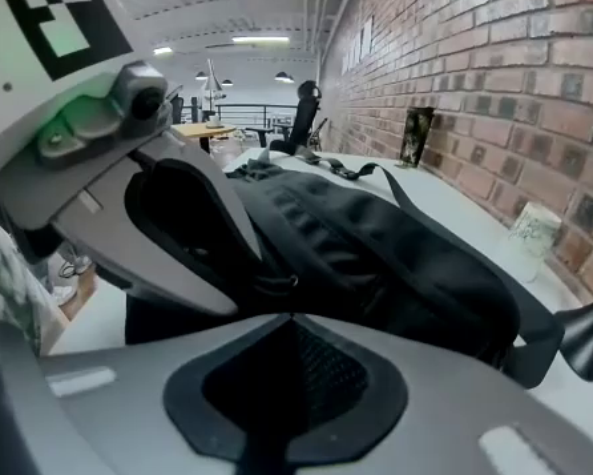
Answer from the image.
### From the camera, how far is pixel (x=136, y=147)?
8.1 cm.

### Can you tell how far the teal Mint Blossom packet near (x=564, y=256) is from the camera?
I can't answer that: there isn't a teal Mint Blossom packet in the photo.

### Along the viewing direction, how far away is pixel (x=168, y=285)?
7.7 cm.

### Of the two, pixel (x=273, y=217) and the bag near (x=395, y=256), which one is farther back?
Pixel (x=273, y=217).

